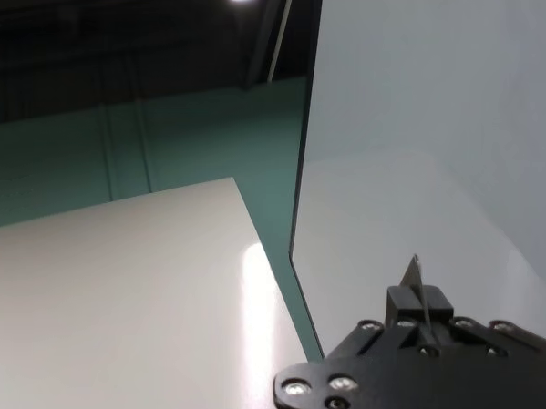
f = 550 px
What depth would a depth sensor at the camera report for the white panel near (121, 304)?
A. 1.53 metres B. 6.18 metres C. 3.08 metres
Answer: A. 1.53 metres
Is the spot at pixel (382, 233) at less than 0.3 metres from the camera?
A. Yes B. No
Answer: B. No
In terms of distance to the camera, which is greater: the spot at pixel (65, 249) or the spot at pixel (200, 137)?
A. the spot at pixel (200, 137) B. the spot at pixel (65, 249)
Answer: A. the spot at pixel (200, 137)
Tell me if the spot at pixel (426, 189) is farther away than the spot at pixel (200, 244).
A. Yes B. No
Answer: B. No
I'm trying to tell which is farther from the camera, the spot at pixel (364, 33) or the spot at pixel (197, 204).
A. the spot at pixel (364, 33) B. the spot at pixel (197, 204)
Answer: B. the spot at pixel (197, 204)
How far is it from the white panel near (121, 304) over to the spot at pixel (65, 249)?
A. 1.14 metres B. 0.29 metres C. 0.58 metres
Answer: B. 0.29 metres
The spot at pixel (197, 204) and the spot at pixel (200, 244): distance?
A. 0.18 metres B. 0.38 metres C. 0.79 metres D. 1.68 metres
Answer: A. 0.18 metres
From the spot at pixel (200, 137), how far is the spot at pixel (426, 189)?
A. 1.76 metres B. 10.45 metres C. 3.18 metres D. 5.76 metres
Answer: A. 1.76 metres
